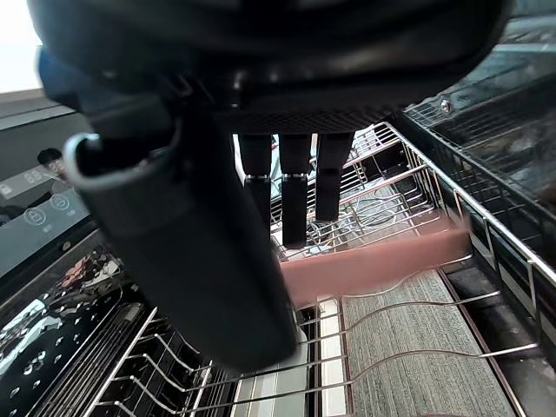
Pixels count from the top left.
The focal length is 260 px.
[request] Tell me if pixel (72,68) is beyond 2.1 cm from the camera.
[reply] Yes
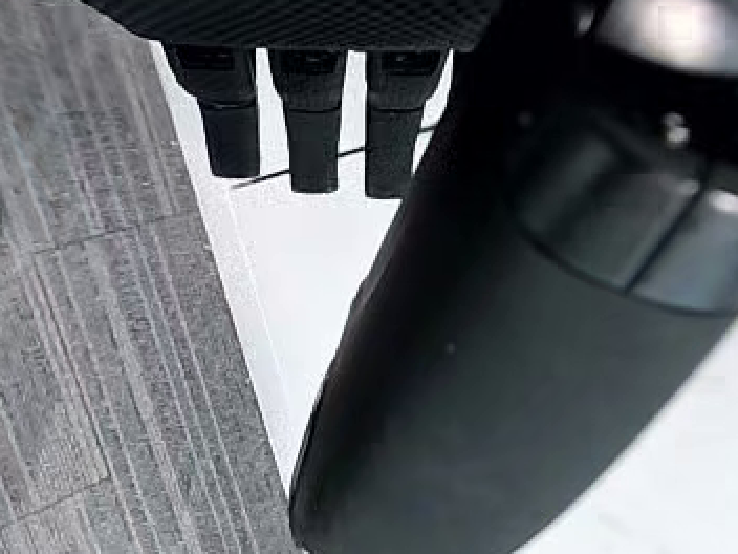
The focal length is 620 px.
[request] Tell me if pixel (476,32) is beyond 20 cm from the camera.
[reply] No
